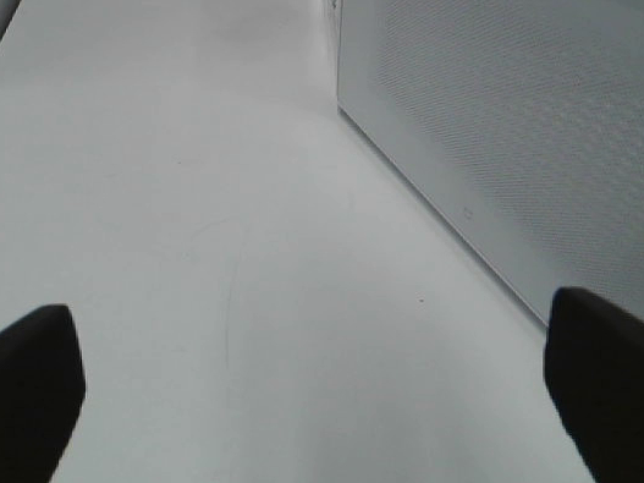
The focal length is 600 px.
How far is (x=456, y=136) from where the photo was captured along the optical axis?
1.285 ft

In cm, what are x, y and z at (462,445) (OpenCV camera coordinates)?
(7.9, 11.4, 34.8)

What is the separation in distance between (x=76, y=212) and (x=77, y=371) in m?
0.361

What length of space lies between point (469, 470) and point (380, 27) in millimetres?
289

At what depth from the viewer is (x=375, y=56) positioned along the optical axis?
43.7cm

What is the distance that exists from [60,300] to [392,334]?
221 millimetres

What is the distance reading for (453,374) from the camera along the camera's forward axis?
374 millimetres

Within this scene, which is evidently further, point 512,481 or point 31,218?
point 31,218

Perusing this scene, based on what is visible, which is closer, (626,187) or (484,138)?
(626,187)

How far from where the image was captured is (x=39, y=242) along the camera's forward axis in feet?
1.424

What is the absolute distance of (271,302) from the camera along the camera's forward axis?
0.404m

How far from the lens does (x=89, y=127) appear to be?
0.509 meters

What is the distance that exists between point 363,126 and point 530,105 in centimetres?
18.7

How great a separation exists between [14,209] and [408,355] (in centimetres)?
30.9

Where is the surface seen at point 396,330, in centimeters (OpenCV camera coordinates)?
(4.8, 5.7, 39.1)

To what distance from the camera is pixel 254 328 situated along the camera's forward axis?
39.2 cm

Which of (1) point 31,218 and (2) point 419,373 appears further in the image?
(1) point 31,218

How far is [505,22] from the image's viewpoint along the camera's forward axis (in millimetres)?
318

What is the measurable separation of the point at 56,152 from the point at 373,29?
0.896 ft

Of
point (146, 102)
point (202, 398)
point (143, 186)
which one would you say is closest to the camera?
point (202, 398)

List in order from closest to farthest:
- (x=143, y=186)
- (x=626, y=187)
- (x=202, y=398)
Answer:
1. (x=626, y=187)
2. (x=202, y=398)
3. (x=143, y=186)

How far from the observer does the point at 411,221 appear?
44.7 centimetres

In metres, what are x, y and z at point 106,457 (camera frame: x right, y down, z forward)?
(-0.119, 0.120, 0.342)
